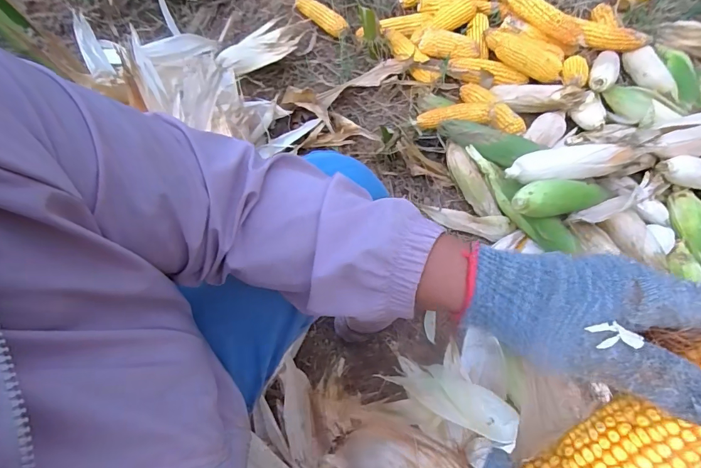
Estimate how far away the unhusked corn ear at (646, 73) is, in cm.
97.5
